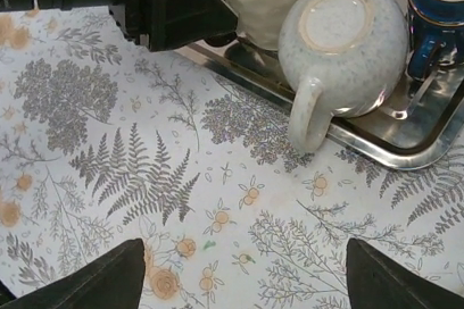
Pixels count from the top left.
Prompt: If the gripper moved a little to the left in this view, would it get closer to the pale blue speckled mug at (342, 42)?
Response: No.

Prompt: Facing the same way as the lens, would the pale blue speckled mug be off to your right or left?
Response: Right.

